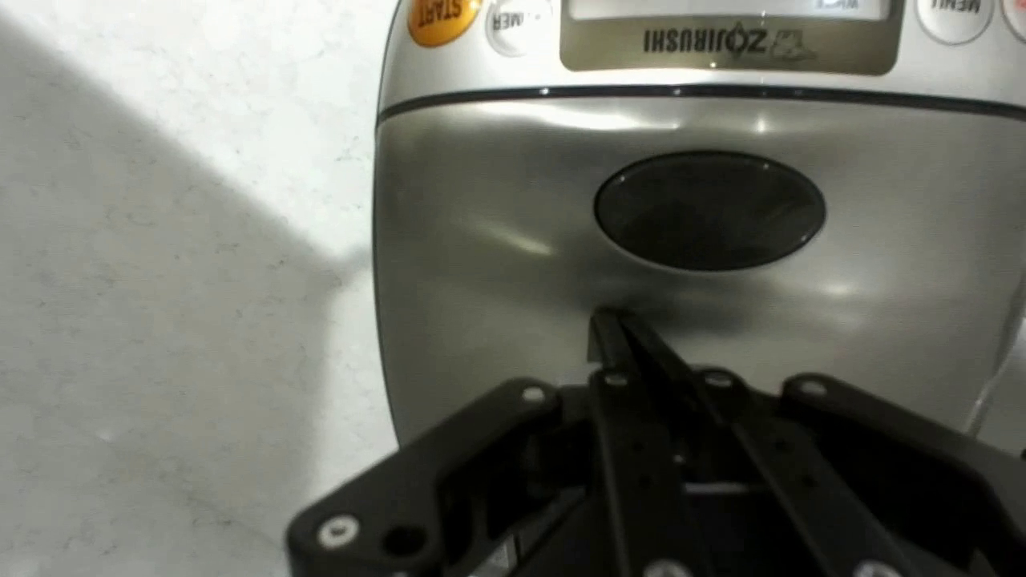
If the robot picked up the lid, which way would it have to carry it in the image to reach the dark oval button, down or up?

up

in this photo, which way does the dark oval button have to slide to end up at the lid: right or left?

left

